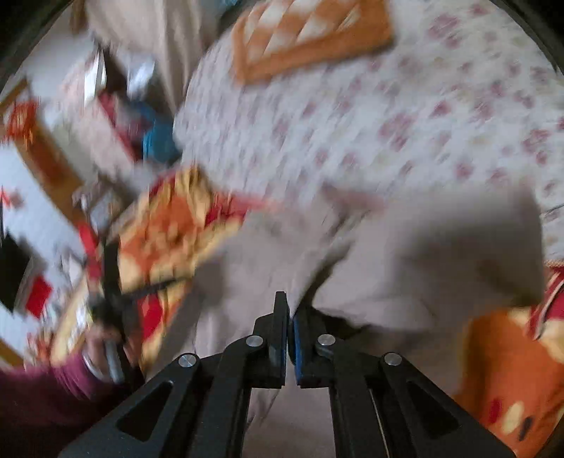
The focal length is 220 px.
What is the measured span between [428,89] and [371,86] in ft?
0.348

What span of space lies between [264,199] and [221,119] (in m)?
0.317

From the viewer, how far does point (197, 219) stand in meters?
0.612

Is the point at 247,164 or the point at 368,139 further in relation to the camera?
the point at 247,164

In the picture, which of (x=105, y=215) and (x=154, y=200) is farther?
(x=105, y=215)

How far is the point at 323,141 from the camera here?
0.383m

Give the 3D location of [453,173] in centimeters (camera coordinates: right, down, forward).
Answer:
(24.8, -10.0, 23.8)

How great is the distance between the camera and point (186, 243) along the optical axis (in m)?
0.524

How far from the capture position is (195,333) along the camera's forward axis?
0.288 m

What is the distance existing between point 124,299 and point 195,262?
231 mm

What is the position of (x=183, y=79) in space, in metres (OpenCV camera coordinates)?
(-0.454, -0.709, 0.678)

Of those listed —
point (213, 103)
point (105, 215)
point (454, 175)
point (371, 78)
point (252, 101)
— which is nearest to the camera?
point (454, 175)

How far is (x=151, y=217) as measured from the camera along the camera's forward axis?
1.978 ft

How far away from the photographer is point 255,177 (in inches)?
21.46

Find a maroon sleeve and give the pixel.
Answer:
[46, 398]

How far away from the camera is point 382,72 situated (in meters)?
0.263

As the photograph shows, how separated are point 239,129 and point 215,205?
0.779ft

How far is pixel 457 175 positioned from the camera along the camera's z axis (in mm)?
235
